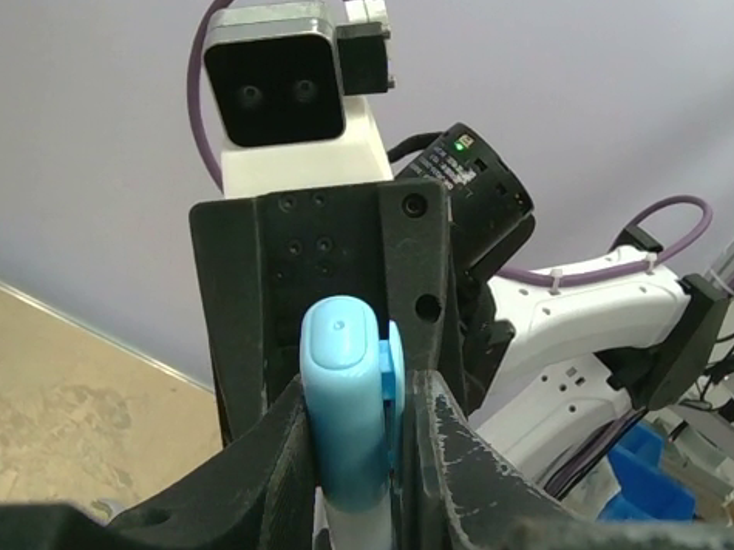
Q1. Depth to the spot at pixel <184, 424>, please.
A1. 72 centimeters

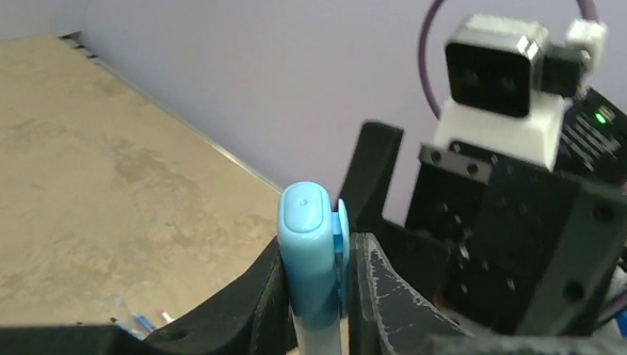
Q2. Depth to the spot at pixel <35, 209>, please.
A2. 56 centimeters

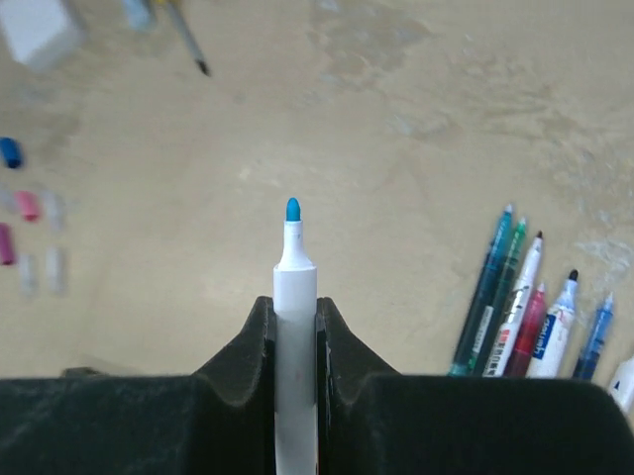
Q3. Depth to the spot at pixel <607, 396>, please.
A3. 3 centimeters

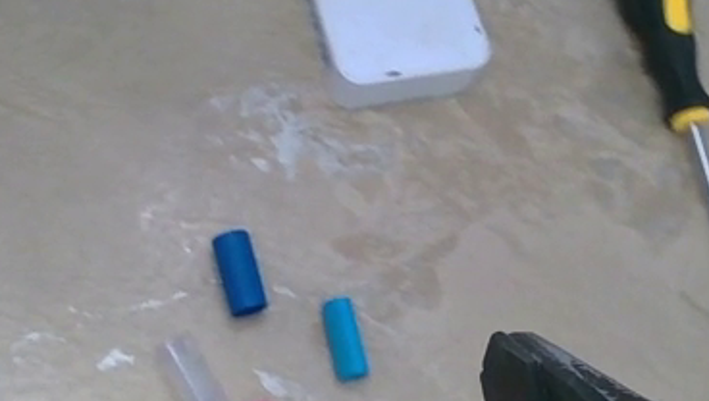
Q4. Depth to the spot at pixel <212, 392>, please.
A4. 30 centimeters

